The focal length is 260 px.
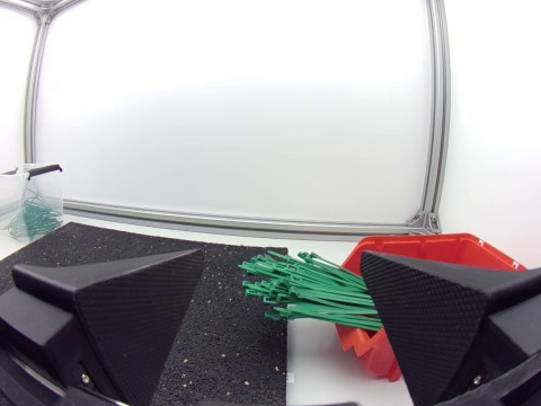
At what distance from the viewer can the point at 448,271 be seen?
0.06m

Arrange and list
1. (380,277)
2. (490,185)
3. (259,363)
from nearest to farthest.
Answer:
(380,277)
(259,363)
(490,185)

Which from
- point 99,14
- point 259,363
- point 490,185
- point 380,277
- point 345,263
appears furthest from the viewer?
point 99,14

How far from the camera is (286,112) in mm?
575

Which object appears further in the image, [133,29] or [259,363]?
[133,29]

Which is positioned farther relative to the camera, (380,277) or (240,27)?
(240,27)

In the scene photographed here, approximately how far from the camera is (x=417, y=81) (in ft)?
1.72

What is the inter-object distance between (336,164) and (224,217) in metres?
0.30

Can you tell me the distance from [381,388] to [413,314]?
0.23 meters

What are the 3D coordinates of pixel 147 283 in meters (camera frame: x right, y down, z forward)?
(-0.035, 0.023, 0.065)

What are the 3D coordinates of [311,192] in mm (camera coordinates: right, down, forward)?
(101, -26, 625)

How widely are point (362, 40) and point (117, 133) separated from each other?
2.279 ft

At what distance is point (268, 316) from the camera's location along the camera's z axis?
0.23 metres

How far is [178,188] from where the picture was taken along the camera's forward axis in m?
0.64

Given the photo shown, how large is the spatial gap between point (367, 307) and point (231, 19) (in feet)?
2.16

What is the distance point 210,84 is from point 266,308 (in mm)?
510

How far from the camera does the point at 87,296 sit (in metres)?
0.04

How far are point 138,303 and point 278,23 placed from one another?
25.44 inches

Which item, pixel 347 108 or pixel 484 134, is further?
pixel 347 108

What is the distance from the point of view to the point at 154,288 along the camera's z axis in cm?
6.9

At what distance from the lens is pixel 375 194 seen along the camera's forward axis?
24.19 inches

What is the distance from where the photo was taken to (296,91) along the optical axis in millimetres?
559

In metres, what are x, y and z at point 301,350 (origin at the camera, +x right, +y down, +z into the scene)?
(0.035, 0.178, 0.271)
